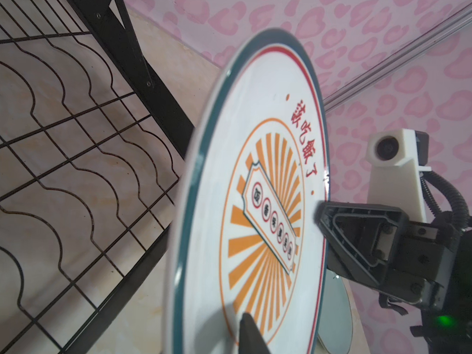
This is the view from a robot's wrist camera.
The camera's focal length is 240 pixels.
Input: The white plate at [256, 166] within 0.15 meters of the fingers' ends? Yes or no?
Output: Yes
